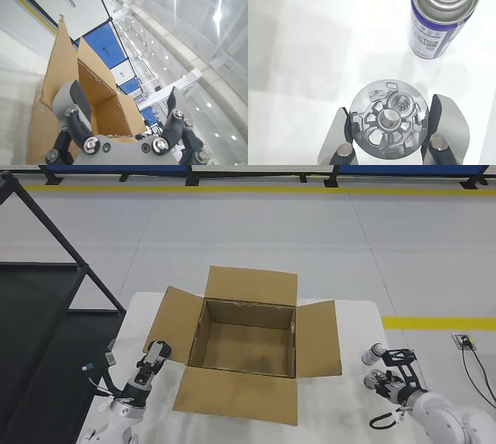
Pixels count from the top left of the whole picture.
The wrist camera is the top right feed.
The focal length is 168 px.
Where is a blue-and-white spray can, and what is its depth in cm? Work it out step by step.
Location: (437, 22)
Edges: (411, 5), (476, 7)
Apparent span = √((476 − 411)² + (7 − 5)²) = 65 px
Actual span ≈ 3.9 cm
Distance = focal length × actual span / apparent span = 168 × 3.9 / 65 = 10.1 cm
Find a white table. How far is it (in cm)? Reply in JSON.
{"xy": [318, 4], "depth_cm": 20.5}
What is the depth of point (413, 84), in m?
0.197
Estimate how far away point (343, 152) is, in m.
0.089
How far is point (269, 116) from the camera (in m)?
0.223
